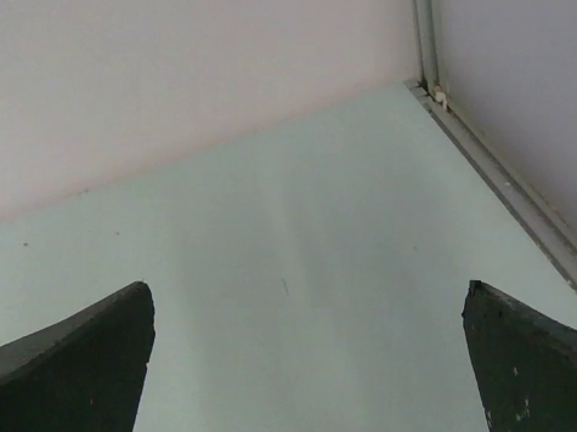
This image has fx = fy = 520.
[request] Does the spot at 450,142 appear deeper in the image than the spot at 176,397?
(1) Yes
(2) No
[reply] 1
[request] Checking: how far is the spot at 112,394 from the spot at 84,404 in centimeters?
[reply] 1.4 centimetres
[request] Identify the one closer to the camera: the spot at 112,394 or the spot at 6,165.
(1) the spot at 6,165
(2) the spot at 112,394
[reply] 2
[request] Please report the distance between the lens and the spot at 395,301.
(1) 48.6 centimetres
(2) 94.1 centimetres
(3) 182.2 centimetres
[reply] 1
[request] Is the distance from the camera to the spot at 537,41 greater than the distance to the spot at 84,404?
(1) No
(2) Yes
[reply] 2
